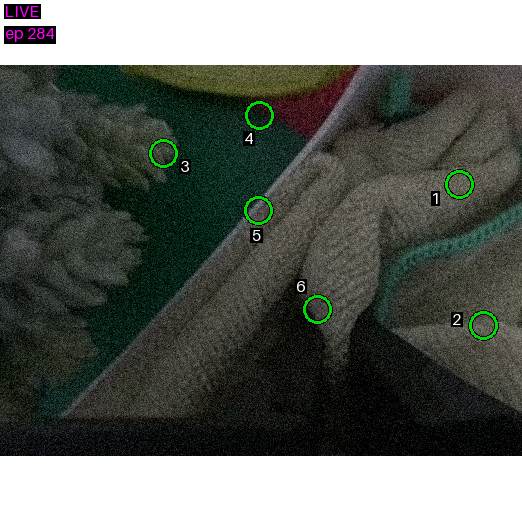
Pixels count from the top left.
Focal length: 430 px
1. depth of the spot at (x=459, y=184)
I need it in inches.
3.9 inches.
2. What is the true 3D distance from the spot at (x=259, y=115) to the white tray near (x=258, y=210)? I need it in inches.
2.8 inches.
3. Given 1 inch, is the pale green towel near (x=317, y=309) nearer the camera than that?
No.
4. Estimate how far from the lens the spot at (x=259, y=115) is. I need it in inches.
6.3 inches.
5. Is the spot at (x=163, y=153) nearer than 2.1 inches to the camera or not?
No.
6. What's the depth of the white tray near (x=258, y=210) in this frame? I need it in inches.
4.0 inches.
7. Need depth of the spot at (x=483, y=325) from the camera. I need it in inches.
3.6 inches.
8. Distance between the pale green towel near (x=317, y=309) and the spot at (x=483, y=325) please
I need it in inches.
1.5 inches.
